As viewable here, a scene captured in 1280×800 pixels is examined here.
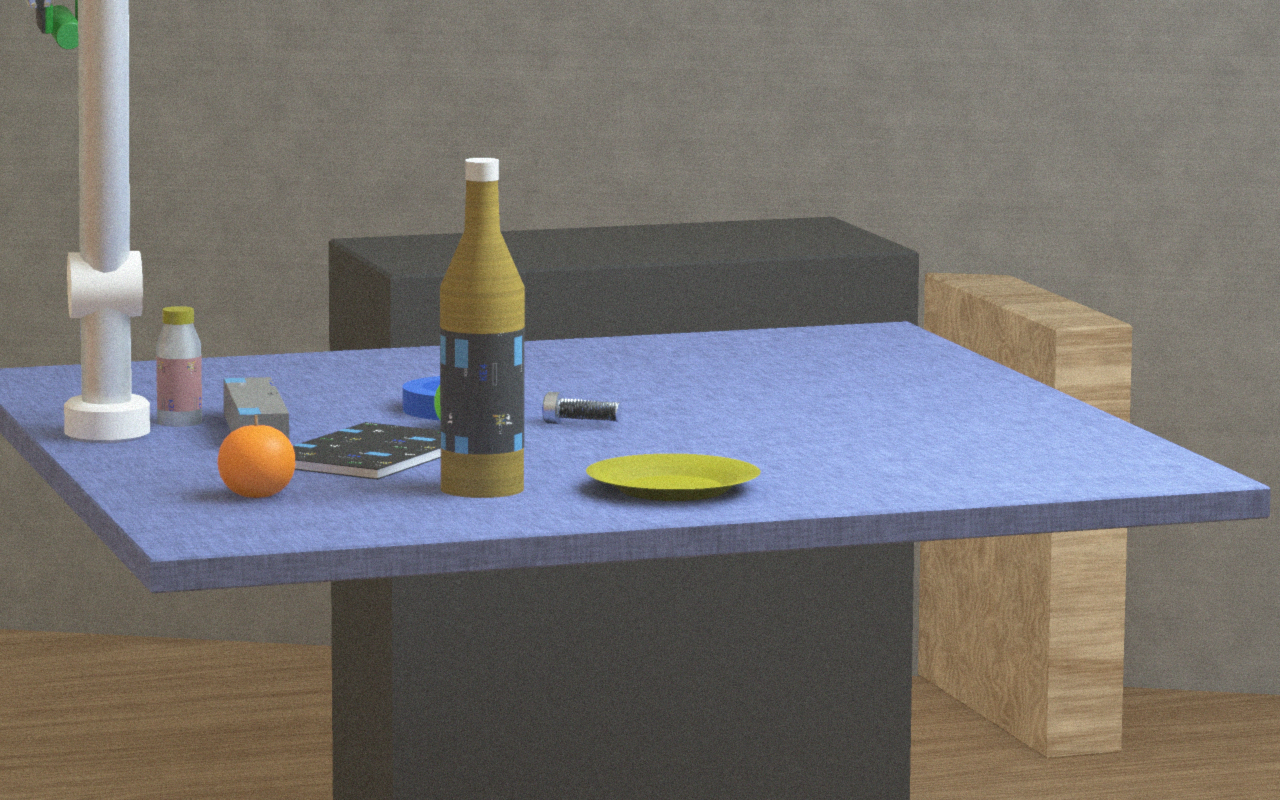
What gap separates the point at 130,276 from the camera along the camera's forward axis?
4336 mm

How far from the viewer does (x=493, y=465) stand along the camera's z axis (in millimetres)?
4116

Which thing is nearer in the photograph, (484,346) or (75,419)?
(484,346)

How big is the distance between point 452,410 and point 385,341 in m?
1.487

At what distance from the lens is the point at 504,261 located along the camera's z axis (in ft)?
13.452

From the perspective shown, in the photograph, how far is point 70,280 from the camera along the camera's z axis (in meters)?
4.337

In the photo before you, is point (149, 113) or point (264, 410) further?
point (149, 113)

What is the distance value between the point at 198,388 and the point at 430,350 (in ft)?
1.505

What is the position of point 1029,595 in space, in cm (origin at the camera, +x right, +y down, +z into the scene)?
(58.0, 29.1, 682.2)

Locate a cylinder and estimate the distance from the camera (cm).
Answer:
[65, 27], 482.0 cm

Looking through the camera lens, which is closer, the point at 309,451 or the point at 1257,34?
the point at 309,451

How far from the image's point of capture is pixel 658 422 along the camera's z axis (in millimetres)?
4468

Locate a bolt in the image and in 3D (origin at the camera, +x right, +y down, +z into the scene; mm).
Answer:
(578, 409), at (-60, 9, 4441)

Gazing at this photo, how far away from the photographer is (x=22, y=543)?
24.677 feet

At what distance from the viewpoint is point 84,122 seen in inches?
168.85

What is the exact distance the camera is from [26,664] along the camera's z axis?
732.4cm

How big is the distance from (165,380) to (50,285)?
3048 mm

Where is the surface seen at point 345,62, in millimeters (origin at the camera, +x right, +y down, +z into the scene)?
(-467, -535, 7269)

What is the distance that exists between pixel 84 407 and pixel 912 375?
0.889 meters
